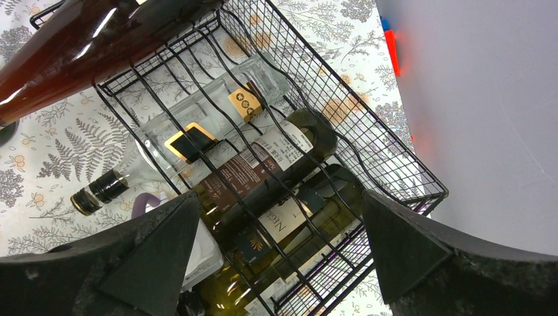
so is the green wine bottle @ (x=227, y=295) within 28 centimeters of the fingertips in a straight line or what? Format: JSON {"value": true}
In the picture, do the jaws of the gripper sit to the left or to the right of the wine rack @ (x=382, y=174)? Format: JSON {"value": "left"}
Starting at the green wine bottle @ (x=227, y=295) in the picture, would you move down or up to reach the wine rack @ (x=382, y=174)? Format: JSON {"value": "up"}
